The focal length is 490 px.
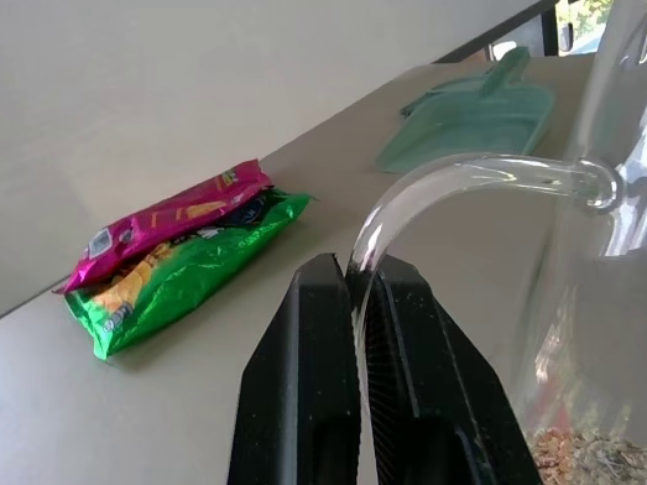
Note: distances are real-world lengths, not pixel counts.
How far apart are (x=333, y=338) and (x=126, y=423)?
255 millimetres

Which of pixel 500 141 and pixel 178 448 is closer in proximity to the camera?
pixel 178 448

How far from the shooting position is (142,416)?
278mm

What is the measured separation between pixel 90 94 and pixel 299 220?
1.114ft

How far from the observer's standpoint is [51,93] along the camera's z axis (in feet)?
1.774

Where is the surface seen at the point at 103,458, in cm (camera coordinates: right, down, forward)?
(-11.9, 11.7, 25.8)

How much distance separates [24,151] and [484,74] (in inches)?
20.93

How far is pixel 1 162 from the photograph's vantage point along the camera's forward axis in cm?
52.5

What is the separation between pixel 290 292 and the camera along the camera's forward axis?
7.8 cm

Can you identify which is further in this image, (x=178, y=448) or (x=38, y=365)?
(x=38, y=365)

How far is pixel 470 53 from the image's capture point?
98.3cm

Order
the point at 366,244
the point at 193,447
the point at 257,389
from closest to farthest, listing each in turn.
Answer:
the point at 257,389
the point at 366,244
the point at 193,447

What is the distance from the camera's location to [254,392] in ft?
0.212

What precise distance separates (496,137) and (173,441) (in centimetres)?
35.3

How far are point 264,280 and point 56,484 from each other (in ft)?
0.585

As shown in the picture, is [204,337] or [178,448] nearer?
[178,448]

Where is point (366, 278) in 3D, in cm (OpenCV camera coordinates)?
(0.7, 0.6, 8.6)

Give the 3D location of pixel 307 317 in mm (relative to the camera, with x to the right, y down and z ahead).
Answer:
(-2, 11, 70)

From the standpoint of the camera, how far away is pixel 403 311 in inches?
2.90

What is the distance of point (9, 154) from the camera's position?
1.729 ft

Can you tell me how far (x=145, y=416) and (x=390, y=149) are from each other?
0.322 metres

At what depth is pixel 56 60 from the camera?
1.756 ft

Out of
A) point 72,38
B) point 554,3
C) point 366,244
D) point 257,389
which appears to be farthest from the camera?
point 554,3
